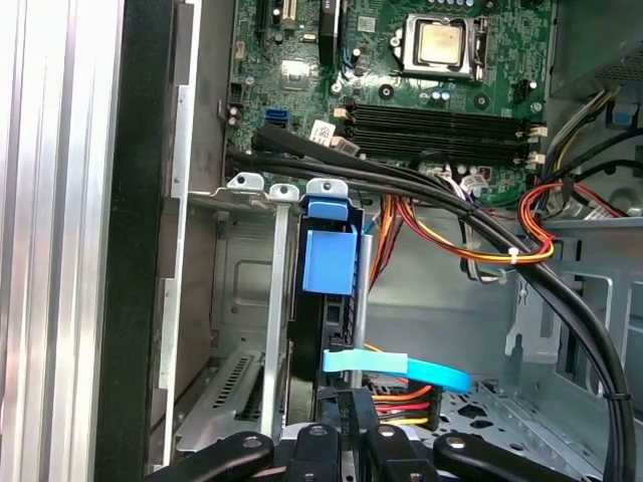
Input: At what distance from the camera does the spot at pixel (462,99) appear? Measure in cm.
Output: 30.8 centimetres
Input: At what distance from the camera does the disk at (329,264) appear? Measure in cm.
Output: 16.7 centimetres
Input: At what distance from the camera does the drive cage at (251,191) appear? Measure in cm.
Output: 16.9 centimetres
